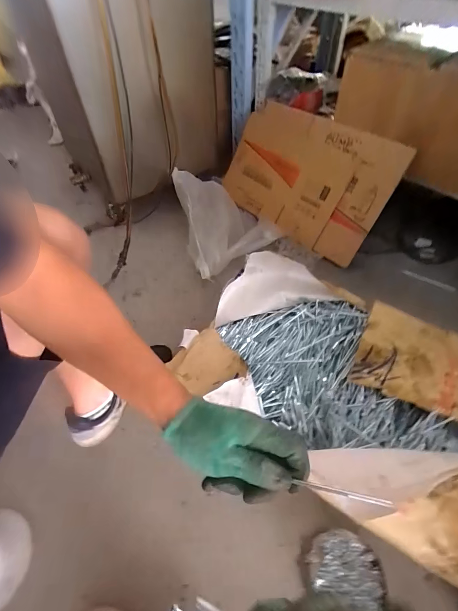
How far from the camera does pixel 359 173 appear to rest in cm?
99.5

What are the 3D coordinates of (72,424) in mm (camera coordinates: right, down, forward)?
(-336, 254, 674)

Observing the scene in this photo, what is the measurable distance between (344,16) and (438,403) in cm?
154.4

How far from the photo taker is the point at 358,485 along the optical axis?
51.7cm

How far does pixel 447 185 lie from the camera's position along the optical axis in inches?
34.80

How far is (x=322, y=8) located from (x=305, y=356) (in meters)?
1.28

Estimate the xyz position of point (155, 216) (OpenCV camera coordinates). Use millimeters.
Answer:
(-300, -364, 1287)

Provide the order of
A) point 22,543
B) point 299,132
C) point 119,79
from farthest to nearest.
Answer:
point 299,132, point 119,79, point 22,543

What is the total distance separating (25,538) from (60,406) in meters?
0.25

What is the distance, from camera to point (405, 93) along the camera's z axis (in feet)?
2.86

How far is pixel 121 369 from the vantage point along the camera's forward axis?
1.068 feet

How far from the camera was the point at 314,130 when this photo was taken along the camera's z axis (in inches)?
42.22

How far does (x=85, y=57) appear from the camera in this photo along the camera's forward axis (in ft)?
2.69

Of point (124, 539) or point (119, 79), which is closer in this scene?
point (124, 539)

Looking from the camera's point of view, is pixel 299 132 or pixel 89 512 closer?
pixel 89 512

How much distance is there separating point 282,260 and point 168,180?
643 mm

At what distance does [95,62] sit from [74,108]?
260mm

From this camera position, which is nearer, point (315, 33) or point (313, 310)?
point (313, 310)

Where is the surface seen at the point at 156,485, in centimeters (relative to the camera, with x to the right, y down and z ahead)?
(-16.4, 40.8, 71.2)

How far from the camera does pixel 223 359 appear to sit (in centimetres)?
73.6

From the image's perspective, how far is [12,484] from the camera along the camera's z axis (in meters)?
0.68

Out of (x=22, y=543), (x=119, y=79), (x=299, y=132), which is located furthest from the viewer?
(x=299, y=132)

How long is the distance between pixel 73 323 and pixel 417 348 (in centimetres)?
66.3
